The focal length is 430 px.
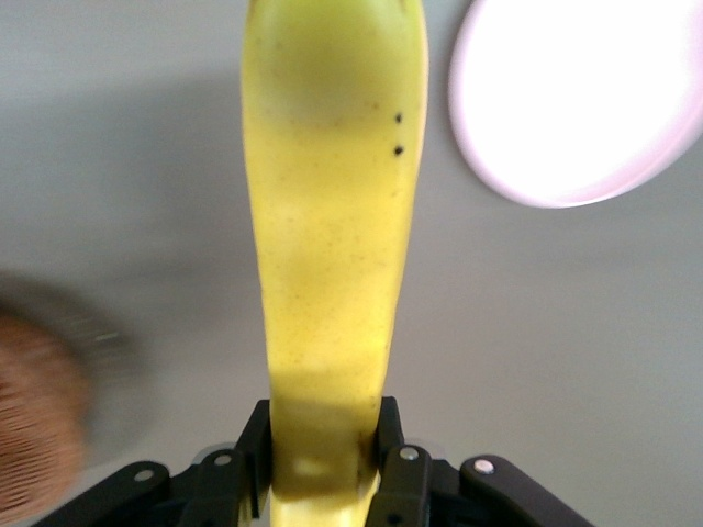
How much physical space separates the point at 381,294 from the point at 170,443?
1.482ft

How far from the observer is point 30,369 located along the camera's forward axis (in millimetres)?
344

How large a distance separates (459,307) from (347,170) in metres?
0.347

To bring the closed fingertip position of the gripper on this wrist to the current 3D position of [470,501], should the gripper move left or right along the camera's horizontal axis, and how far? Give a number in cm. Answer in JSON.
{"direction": "right", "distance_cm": 3.9}

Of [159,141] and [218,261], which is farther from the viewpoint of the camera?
[218,261]

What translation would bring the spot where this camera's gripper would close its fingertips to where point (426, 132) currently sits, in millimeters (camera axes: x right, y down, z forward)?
(67, -164, 168)

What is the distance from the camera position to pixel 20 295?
1.208 feet

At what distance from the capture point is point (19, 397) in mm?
332

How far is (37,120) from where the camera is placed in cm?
30.8

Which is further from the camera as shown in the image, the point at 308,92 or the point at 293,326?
the point at 293,326

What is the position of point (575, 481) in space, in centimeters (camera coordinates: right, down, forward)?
(28.1, 27.6, 53.6)

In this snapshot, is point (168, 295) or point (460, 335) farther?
point (460, 335)

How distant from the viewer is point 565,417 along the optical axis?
0.484 meters

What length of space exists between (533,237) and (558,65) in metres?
0.141

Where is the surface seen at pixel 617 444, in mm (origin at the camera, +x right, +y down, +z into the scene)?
(320, 217, 510)

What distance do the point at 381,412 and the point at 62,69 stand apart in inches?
12.67

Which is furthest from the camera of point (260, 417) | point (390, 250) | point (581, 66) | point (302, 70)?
point (581, 66)

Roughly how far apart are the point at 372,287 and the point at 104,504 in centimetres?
7.9

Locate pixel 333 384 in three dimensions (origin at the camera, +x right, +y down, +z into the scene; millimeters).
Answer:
(-6, 32, 113)

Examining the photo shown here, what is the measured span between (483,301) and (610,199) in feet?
0.462

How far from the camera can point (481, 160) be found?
12.86 inches

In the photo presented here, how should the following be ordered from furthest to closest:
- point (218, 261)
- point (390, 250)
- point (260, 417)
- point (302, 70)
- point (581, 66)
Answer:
1. point (218, 261)
2. point (581, 66)
3. point (260, 417)
4. point (390, 250)
5. point (302, 70)

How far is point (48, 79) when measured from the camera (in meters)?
0.297

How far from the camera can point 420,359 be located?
16.97 inches

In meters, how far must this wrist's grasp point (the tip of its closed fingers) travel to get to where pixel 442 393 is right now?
0.318

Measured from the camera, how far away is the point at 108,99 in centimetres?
30.5

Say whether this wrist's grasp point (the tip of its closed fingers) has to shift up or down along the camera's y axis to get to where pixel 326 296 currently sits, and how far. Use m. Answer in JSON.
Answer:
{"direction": "up", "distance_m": 0.052}
